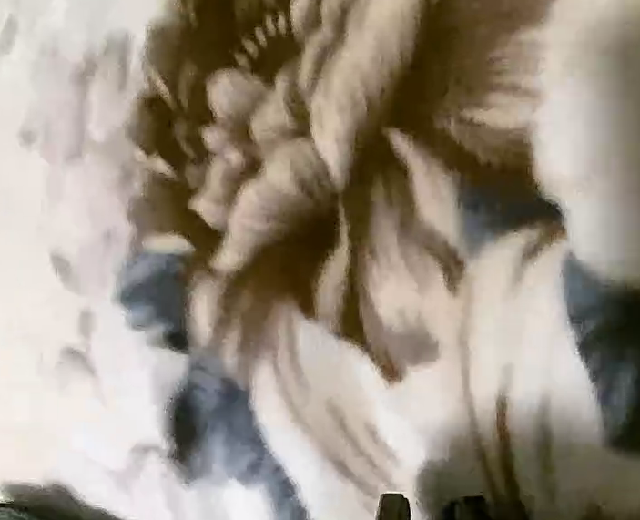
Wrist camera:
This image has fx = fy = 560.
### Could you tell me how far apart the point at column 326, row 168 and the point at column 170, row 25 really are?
~11.1 cm

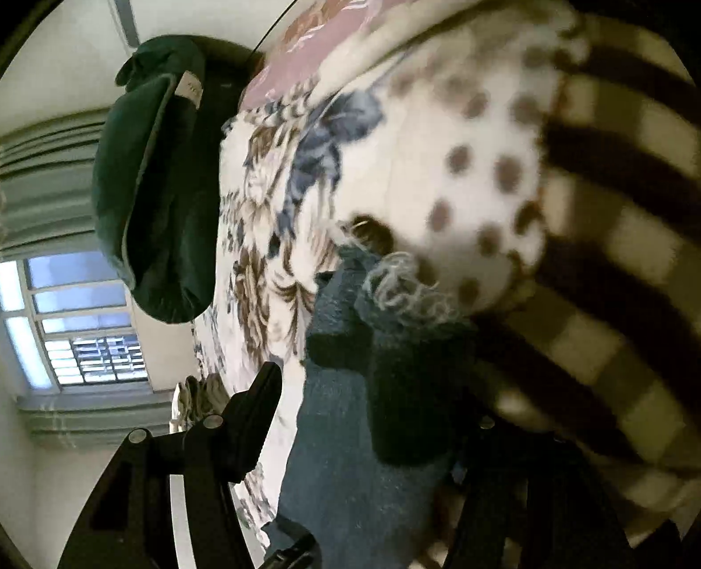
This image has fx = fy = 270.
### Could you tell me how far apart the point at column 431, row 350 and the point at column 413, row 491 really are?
~4.7 cm

